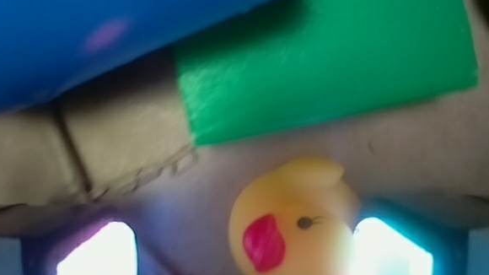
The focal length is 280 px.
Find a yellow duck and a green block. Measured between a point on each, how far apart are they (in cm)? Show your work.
Yellow duck: at (300, 243), depth ≈ 5.1 cm
Green block: at (330, 58), depth ≈ 5.5 cm
Difference in the image plane ≈ 3.6 cm
Depth difference = 5.5 − 5.1 = 0.4 cm
Straight-line distance = √(difference in the image plane² + depth difference²) = √(3.6² + 0.4²) = 3.6 cm
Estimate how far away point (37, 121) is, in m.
0.072
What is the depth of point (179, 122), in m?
0.072
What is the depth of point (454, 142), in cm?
6.8
